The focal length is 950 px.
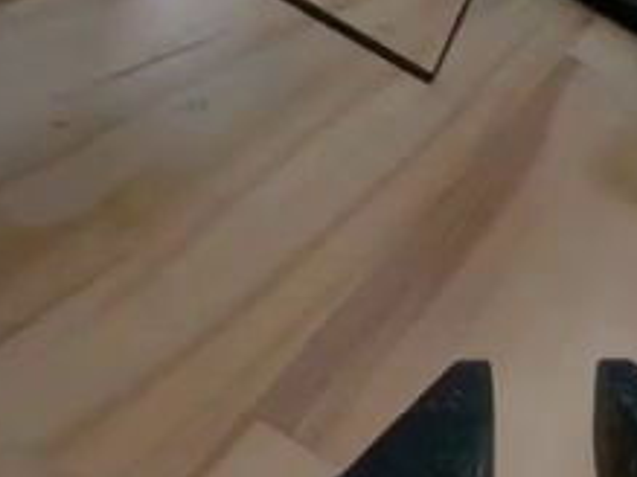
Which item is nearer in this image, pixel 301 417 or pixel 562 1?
pixel 301 417

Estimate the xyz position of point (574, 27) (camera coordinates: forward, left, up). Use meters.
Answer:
(0.668, -0.187, 0.154)

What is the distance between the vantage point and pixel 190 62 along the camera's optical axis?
443 millimetres

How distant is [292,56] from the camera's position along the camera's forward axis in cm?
48.1

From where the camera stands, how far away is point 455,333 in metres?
0.354

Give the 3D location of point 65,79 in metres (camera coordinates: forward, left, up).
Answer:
(0.400, 0.099, 0.064)

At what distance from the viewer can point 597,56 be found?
639 millimetres

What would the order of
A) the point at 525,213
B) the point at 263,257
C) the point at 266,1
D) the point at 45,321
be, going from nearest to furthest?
the point at 45,321 < the point at 263,257 < the point at 525,213 < the point at 266,1

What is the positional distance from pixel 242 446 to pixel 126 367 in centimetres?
4.2

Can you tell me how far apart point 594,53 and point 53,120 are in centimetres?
40.4

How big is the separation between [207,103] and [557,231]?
6.67 inches

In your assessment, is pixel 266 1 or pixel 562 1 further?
pixel 562 1

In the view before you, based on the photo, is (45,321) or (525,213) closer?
(45,321)

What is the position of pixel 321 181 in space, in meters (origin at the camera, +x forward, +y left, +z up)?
(0.404, -0.003, 0.024)

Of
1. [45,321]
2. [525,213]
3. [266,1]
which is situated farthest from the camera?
[266,1]

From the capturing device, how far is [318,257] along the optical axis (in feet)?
1.194

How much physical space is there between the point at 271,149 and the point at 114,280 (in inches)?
4.44

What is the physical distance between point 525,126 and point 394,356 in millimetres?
225

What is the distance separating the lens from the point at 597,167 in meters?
0.504

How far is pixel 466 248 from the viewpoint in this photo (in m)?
0.401

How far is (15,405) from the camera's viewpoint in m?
0.270

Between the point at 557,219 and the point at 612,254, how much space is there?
0.104ft

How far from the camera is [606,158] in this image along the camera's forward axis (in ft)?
1.702
